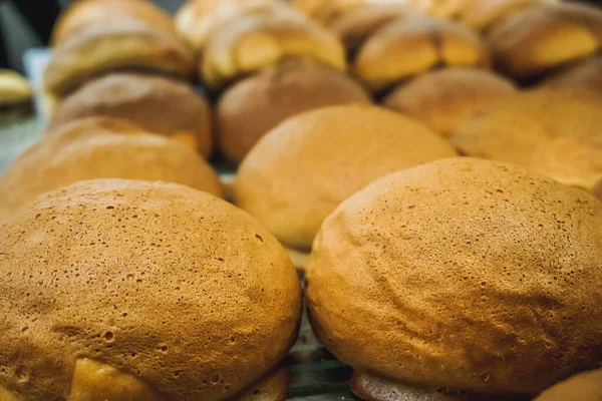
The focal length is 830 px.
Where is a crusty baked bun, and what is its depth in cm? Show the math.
Location: (326, 164)
Edges: (236, 203), (420, 124)
Span in pixels = √((420 − 236)² + (203 − 124)²) = 200 px
Real span ≈ 9.8 cm
Distance = focal length × real span ÷ span in pixels = 830 × 9.8 ÷ 200 = 40.7 cm
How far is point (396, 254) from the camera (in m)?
0.321
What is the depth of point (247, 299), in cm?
32.0
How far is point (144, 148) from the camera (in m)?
0.407
